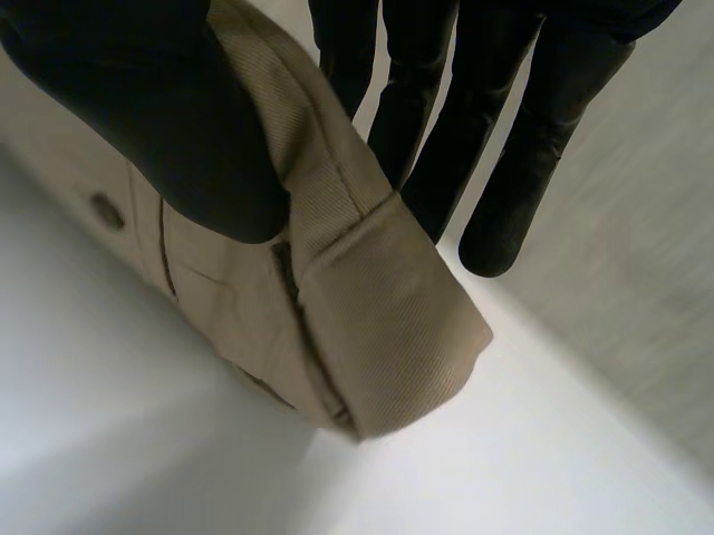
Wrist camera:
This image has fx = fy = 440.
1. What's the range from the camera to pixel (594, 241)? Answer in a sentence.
Pixel (594, 241) lies at roughly 60.7cm from the camera.
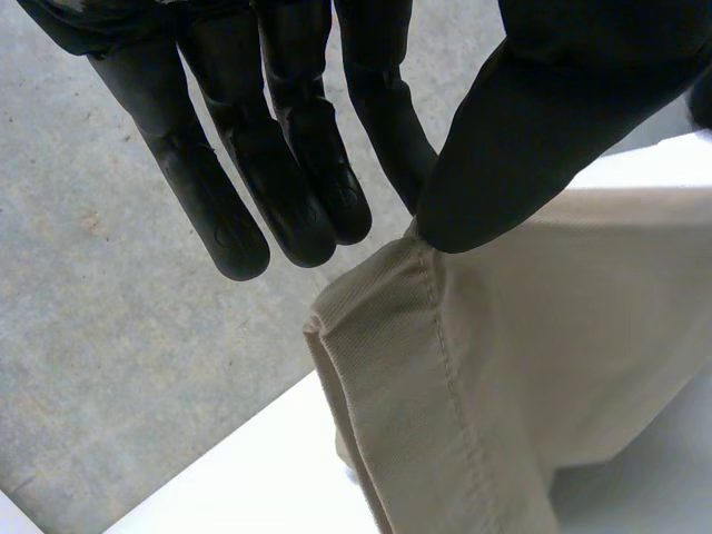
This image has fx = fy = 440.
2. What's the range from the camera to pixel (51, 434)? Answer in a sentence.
Pixel (51, 434) lies at roughly 65.8cm from the camera.
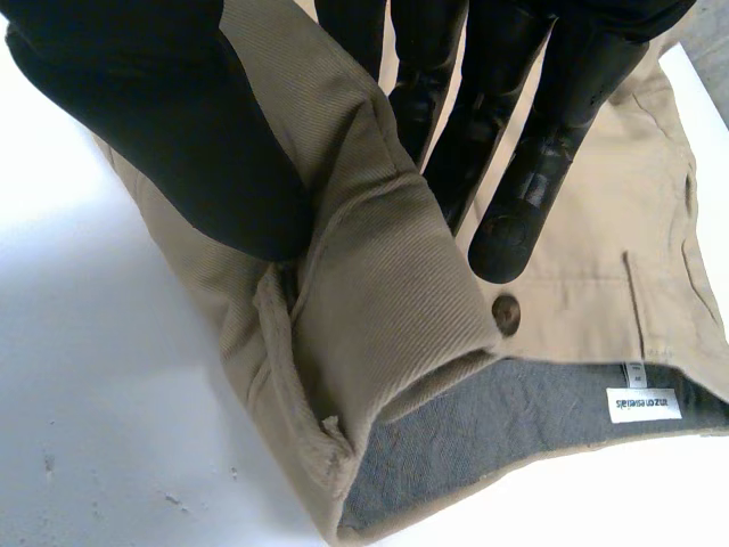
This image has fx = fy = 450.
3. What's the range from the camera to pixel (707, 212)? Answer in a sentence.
Pixel (707, 212) lies at roughly 49.5cm from the camera.
